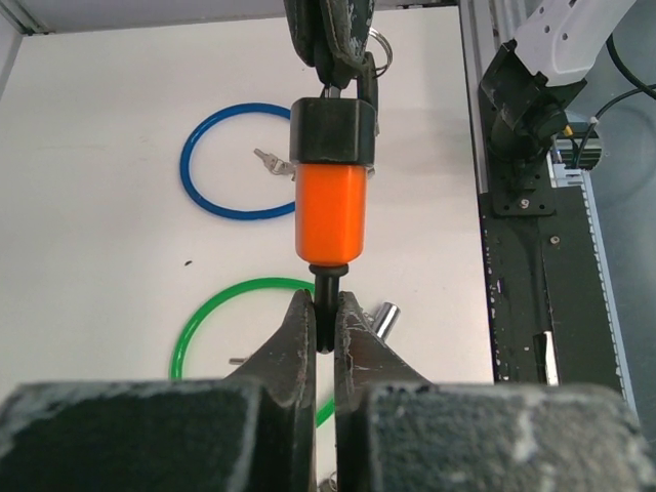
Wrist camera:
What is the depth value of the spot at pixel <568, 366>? Around 0.447 m.
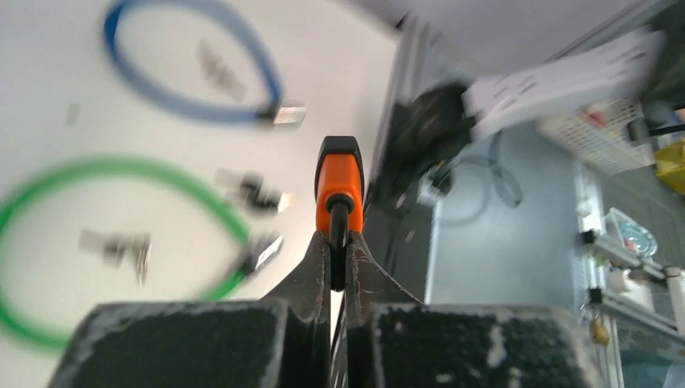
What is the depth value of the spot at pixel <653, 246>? Around 0.813 m.
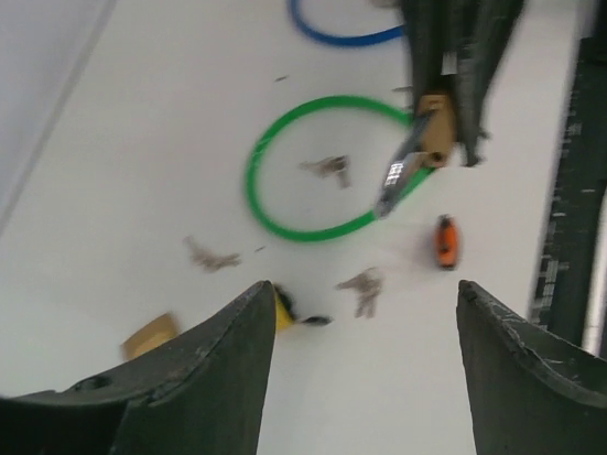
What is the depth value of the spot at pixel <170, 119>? Around 0.681 m.
